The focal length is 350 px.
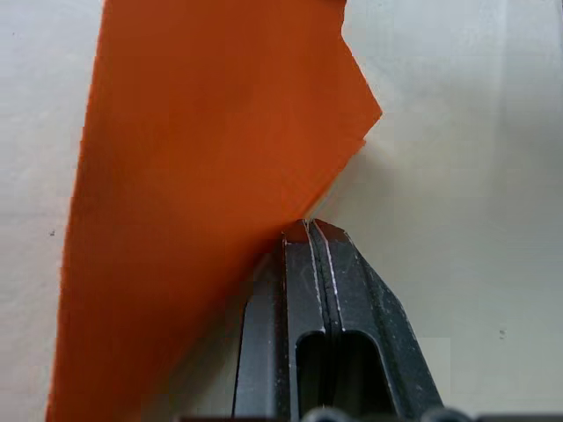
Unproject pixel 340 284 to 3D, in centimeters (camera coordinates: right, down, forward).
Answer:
(1.1, 1.4, 6.5)

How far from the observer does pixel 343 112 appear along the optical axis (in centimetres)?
12.4

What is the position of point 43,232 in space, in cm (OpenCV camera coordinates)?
(-6.5, 0.6, 9.4)

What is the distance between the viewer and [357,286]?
0.215ft

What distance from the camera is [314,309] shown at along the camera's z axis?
61mm

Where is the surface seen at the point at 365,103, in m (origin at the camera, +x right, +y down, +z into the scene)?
(0.033, -0.041, 0.134)

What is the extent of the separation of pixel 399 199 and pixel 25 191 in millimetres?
120

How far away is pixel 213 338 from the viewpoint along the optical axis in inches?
3.11

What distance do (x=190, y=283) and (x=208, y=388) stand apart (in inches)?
0.95

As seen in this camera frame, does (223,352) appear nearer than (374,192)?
Yes

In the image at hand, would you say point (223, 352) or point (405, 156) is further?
point (405, 156)

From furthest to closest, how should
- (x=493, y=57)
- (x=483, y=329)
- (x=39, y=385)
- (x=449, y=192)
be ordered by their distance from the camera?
(x=493, y=57) > (x=449, y=192) > (x=483, y=329) > (x=39, y=385)

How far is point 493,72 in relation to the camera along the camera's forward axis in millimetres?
202

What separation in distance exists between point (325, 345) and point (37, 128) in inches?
4.43

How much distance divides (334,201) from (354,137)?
32mm

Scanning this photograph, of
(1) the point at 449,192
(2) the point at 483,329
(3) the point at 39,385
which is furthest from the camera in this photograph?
(1) the point at 449,192

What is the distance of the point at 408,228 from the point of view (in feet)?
0.39

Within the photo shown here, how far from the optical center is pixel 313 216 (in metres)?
0.10

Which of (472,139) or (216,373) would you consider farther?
(472,139)

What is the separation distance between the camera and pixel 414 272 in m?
0.11

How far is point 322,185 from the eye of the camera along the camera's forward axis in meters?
0.11

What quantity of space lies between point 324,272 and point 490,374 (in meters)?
0.07
